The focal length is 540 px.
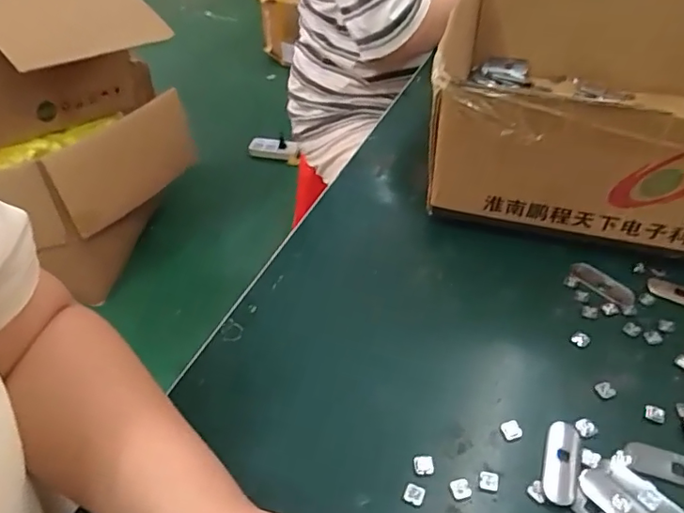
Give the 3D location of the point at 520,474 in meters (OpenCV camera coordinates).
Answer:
(0.102, 0.123, 0.305)

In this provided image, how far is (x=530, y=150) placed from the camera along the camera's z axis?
380 millimetres

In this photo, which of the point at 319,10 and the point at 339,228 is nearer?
the point at 339,228

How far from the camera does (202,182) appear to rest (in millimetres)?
1591

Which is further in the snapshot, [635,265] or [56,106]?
[56,106]

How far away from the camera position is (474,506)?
0.292 m

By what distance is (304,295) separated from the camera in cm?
41.0

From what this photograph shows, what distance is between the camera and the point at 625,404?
33.4 cm

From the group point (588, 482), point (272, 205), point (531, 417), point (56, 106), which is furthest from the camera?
point (272, 205)

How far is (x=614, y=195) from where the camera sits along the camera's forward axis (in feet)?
1.261

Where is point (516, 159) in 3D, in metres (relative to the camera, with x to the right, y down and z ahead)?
(0.126, -0.070, 0.388)

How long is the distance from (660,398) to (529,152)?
181mm

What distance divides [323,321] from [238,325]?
0.062 metres

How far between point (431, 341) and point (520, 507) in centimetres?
12.1

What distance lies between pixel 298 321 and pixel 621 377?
22.0cm

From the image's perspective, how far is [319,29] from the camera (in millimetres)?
842

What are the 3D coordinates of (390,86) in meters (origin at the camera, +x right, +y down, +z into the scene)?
(0.074, -0.259, 0.818)

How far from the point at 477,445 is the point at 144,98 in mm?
1300

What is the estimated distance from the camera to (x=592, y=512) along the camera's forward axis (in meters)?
0.287

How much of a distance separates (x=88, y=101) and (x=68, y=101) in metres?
0.046

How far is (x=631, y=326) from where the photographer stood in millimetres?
373

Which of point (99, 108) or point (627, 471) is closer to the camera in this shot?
point (627, 471)

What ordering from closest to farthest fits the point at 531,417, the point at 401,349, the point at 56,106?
the point at 531,417
the point at 401,349
the point at 56,106
